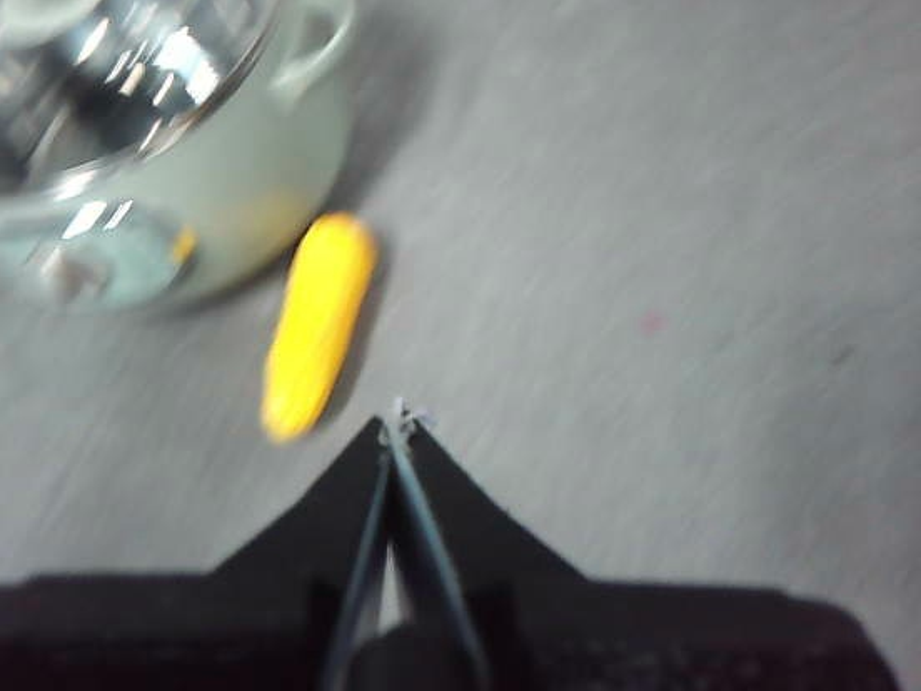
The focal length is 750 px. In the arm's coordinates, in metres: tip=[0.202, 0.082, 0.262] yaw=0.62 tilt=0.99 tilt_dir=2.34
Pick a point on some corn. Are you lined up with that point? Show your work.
Corn: at (332, 264)
Where the gripper would land if lowered straight down: (521, 661)
Offset right in the image ≈ -0.084 m
Offset up in the image ≈ 0.197 m
Image right, in the arm's axes = (cos(yaw), sin(yaw)) = (cos(0.62), sin(0.62)) = (0.814, 0.581)
Image up, in the arm's axes = (-sin(yaw), cos(yaw)) = (-0.581, 0.814)
Move = offset right × image right + offset up × image up = -0.084 × (0.814, 0.581) + 0.197 × (-0.581, 0.814) = (-0.183, 0.112) m
New position = tip + move = (0.202, 0.082) + (-0.183, 0.112) = (0.019, 0.194) m
Length of the move = √((-0.183)² + 0.112²) = 0.215 m
Lined up (within 0.02 m)? 0.215 ≥ 0.02, so no
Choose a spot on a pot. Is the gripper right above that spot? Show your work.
Pot: at (129, 114)
Where the gripper would land if lowered straight down: (521, 661)
Offset right in the image ≈ -0.225 m
Offset up in the image ≈ 0.325 m
Image right, in the arm's axes = (cos(yaw), sin(yaw)) = (cos(0.62), sin(0.62)) = (0.814, 0.581)
Image up, in the arm's axes = (-sin(yaw), cos(yaw)) = (-0.581, 0.814)
Move = offset right × image right + offset up × image up = -0.225 × (0.814, 0.581) + 0.325 × (-0.581, 0.814) = (-0.372, 0.134) m
New position = tip + move = (0.202, 0.082) + (-0.372, 0.134) = (-0.170, 0.216) m
Length of the move = √((-0.372)² + 0.134²) = 0.395 m
Lined up (within 0.02 m)? 0.395 ≥ 0.02, so no
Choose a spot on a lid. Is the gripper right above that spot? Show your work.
Lid: at (107, 30)
Where the gripper would land if lowered straight down: (521, 661)
Offset right in the image ≈ -0.219 m
Offset up in the image ≈ 0.351 m
Image right, in the arm's axes = (cos(yaw), sin(yaw)) = (cos(0.62), sin(0.62)) = (0.814, 0.581)
Image up, in the arm's axes = (-sin(yaw), cos(yaw)) = (-0.581, 0.814)
Move = offset right × image right + offset up × image up = -0.219 × (0.814, 0.581) + 0.351 × (-0.581, 0.814) = (-0.382, 0.158) m
New position = tip + move = (0.202, 0.082) + (-0.382, 0.158) = (-0.180, 0.240) m
Length of the move = √((-0.382)² + 0.158²) = 0.413 m
Lined up (within 0.02 m)? 0.413 ≥ 0.02, so no
